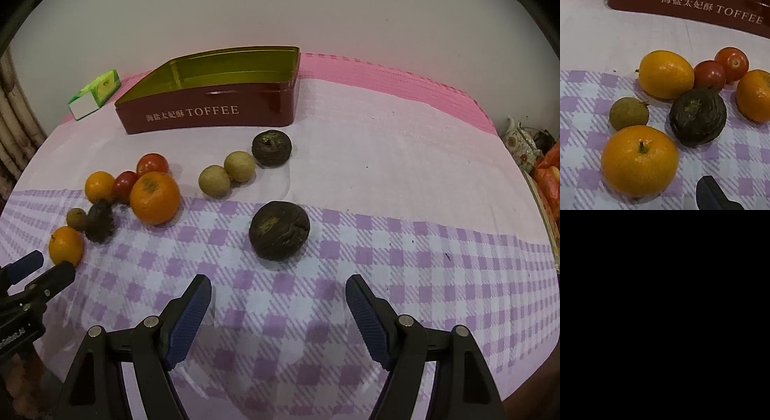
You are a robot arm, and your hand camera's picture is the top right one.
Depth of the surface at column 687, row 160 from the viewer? 5.8 inches
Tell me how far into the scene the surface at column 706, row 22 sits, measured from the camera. 9.9 inches
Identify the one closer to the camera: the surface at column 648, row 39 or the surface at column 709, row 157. the surface at column 709, row 157
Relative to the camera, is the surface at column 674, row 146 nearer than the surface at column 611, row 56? yep
